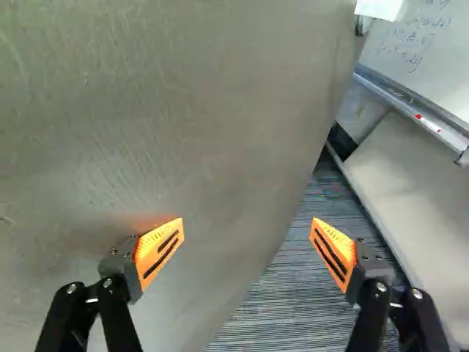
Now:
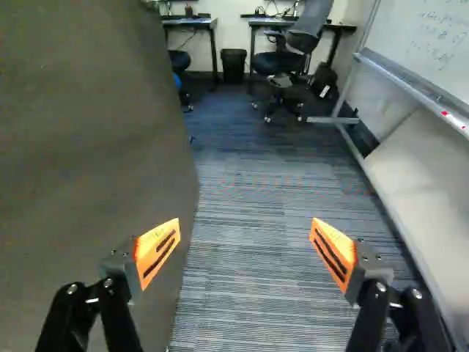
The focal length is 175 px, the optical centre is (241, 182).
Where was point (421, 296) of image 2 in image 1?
on the gripper
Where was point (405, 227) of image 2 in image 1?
[389, 230]
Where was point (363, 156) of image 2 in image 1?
[342, 159]
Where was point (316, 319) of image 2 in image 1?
[307, 341]
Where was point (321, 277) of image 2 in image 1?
[310, 293]
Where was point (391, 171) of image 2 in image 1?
[370, 173]
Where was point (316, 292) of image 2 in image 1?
[306, 311]
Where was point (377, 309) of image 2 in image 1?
on the gripper
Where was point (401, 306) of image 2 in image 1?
on the gripper
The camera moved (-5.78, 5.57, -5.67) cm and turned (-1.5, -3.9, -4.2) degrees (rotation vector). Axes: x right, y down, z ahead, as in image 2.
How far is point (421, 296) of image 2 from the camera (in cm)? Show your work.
Same point in image 1: it moves with the camera, so can't triangulate
Depth by eye ≈ 9.5 cm
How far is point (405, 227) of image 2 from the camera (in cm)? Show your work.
Same point in image 1: (389, 230)
Lens distortion: small
With the camera's turn undone = (389, 230) rotated by (1.5, 3.9, 4.2) degrees = (405, 240)
Disparity in y = 240 - 227 = 13 px
Pixels from centre = 240 - 182 = 58 px
Depth = (focal length · move down - pixels from centre · move ahead) / disparity = (175 · 5.57 - 58 · (-5.67)) / 13 = (974.75 - (-328.86)) / 13 = 1303.61 / 13 = 100.3 cm
